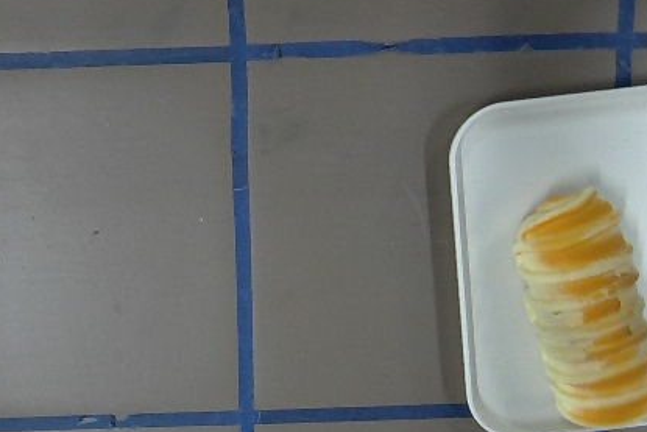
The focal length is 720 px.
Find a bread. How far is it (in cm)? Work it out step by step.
Pixel: (574, 264)
Opposite edges: (560, 196), (612, 424)
Size in pixels = sqrt((612 - 560)**2 + (424 - 196)**2) = 234 px
Physical size ~ 14.2 cm
Depth = focal length * physical size / size in pixels = 720 * 14.2 / 234 = 43.7 cm
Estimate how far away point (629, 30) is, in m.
0.441
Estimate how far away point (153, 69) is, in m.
0.444
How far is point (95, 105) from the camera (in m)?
0.448
